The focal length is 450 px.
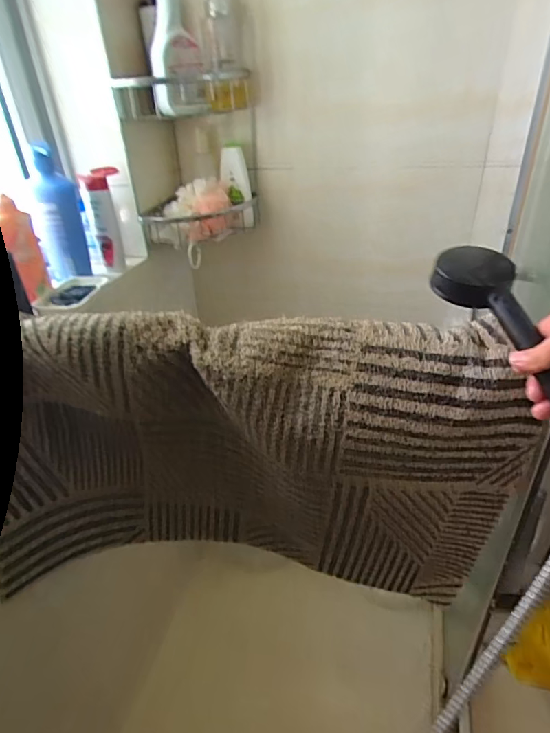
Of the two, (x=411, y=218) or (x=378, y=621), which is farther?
(x=378, y=621)

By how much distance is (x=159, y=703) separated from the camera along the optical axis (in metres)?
1.08

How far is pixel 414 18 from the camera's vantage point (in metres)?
0.81

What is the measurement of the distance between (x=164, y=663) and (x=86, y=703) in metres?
0.18

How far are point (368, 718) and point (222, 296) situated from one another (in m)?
1.05

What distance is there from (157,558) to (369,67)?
4.099 ft

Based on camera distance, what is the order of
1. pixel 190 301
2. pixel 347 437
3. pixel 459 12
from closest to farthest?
pixel 347 437, pixel 459 12, pixel 190 301

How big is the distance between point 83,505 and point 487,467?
0.63 metres

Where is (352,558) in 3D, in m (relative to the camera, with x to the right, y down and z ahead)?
(0.129, 0.322, 0.753)

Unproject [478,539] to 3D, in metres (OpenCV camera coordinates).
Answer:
(0.306, 0.261, 0.678)

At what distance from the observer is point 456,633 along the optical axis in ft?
3.60

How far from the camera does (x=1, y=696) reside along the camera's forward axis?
3.203ft

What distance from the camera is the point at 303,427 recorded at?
1.892 ft

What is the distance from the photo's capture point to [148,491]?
0.78 metres

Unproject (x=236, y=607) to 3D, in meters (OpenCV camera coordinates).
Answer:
(-0.105, 0.653, 1.215)

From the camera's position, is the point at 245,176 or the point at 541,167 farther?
the point at 245,176

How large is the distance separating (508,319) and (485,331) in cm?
9.7

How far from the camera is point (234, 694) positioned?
3.620 ft

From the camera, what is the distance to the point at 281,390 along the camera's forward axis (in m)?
0.58

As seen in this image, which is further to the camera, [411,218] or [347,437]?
[411,218]

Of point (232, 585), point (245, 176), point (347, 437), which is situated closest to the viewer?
point (347, 437)

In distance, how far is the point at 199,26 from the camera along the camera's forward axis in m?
0.91

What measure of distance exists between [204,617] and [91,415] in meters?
0.80
